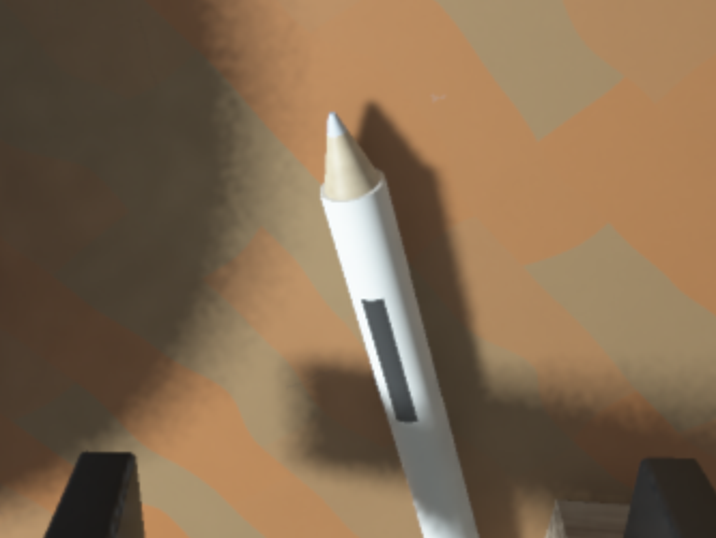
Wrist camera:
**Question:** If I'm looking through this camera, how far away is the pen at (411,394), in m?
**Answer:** approx. 0.146 metres

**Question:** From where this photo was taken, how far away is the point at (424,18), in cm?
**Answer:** approx. 12.1 centimetres

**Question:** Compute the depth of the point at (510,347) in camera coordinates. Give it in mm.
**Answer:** approx. 154 millimetres

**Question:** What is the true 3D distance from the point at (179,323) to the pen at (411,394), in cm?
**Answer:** approx. 3.9 centimetres

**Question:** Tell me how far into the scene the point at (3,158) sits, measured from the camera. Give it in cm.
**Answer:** approx. 13.1 centimetres

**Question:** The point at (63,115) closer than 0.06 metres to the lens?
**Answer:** nope

